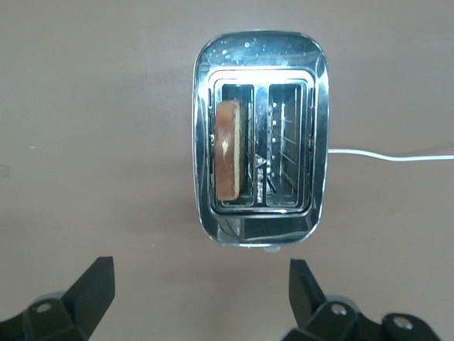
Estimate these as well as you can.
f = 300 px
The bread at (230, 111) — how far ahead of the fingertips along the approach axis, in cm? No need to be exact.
The bread at (230, 111) is 13cm ahead.

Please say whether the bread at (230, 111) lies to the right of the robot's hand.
Yes

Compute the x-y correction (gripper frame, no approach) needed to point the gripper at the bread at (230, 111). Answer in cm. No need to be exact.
It's 2cm to the right and 9cm up.

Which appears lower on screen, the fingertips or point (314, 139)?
The fingertips are lower in the image.

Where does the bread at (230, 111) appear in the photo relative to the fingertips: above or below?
The bread at (230, 111) appears above the fingertips in the photo.

